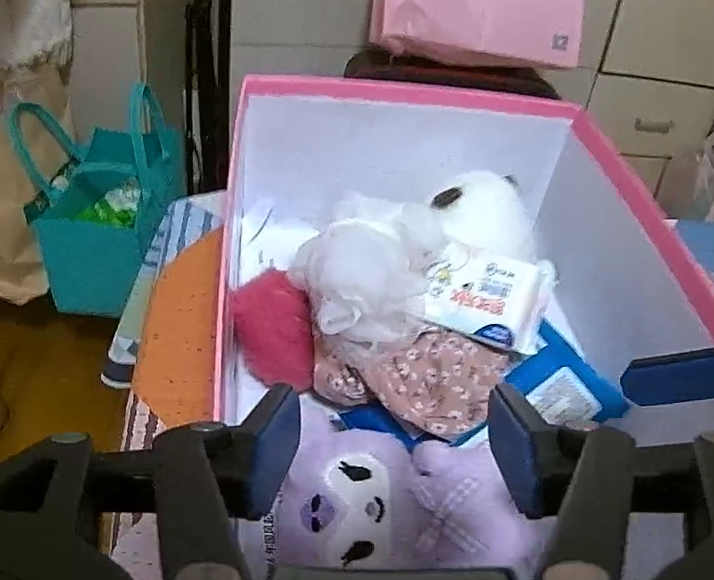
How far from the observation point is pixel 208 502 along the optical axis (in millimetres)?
82

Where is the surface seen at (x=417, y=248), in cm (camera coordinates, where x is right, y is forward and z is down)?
(2.8, 28.6, -1.9)

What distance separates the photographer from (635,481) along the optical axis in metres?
0.090

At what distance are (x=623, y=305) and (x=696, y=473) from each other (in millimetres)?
247

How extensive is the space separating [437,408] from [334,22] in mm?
878

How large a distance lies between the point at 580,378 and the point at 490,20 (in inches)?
28.29

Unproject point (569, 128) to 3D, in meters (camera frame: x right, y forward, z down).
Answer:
(0.131, 0.365, -0.099)

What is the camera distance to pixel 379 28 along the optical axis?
87.7 cm

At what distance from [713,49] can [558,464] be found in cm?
130.4

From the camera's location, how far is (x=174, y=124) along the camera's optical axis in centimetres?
125.9

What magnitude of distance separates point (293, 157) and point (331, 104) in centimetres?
4.1

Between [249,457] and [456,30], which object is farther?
[456,30]

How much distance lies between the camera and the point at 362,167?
372 millimetres

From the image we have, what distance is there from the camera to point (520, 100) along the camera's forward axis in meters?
0.352

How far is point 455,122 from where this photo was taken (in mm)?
356

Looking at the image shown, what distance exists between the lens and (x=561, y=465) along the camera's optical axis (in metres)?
0.106

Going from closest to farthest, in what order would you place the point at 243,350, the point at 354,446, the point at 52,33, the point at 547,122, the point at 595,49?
the point at 354,446
the point at 243,350
the point at 547,122
the point at 52,33
the point at 595,49

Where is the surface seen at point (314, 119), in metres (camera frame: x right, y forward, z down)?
(-0.025, 0.347, -0.097)

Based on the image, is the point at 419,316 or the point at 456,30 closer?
the point at 419,316

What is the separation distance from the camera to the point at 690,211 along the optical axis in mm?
1216

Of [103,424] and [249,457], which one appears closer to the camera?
[249,457]

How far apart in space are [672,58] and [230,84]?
86.6cm

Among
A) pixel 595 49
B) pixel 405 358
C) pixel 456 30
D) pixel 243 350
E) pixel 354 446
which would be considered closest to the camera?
pixel 354 446
